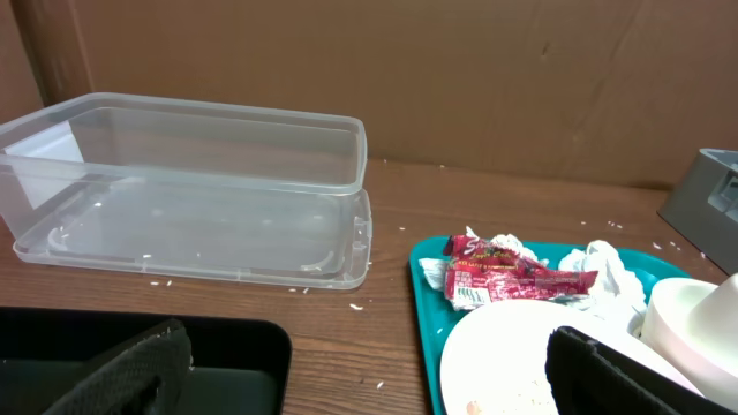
Is the black tray seen at (52, 339) to the left or right of the plate seen at (492, 359) in the image? Format: JSON
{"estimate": "left"}
Would moving right or moving left take the gripper away from the teal tray seen at (439, 317)? Format: JSON
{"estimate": "left"}
Given a maximum fingertip travel of 100 mm, is the red snack wrapper seen at (490, 274) within reach of the gripper? Format: JSON
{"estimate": false}
To reach the red snack wrapper seen at (490, 274), which vertical direction in the picture must the plate seen at (492, 359) travel? Format: JSON
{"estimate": "up"}
With a forward move of 70 mm, do the fingertips end up short of where they'd be level with the plate seen at (492, 359)? Format: JSON
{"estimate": true}
Considering only the vertical axis of the image, is the black tray seen at (52, 339) down or up from the red snack wrapper seen at (490, 274)? Format: JSON
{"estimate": "down"}
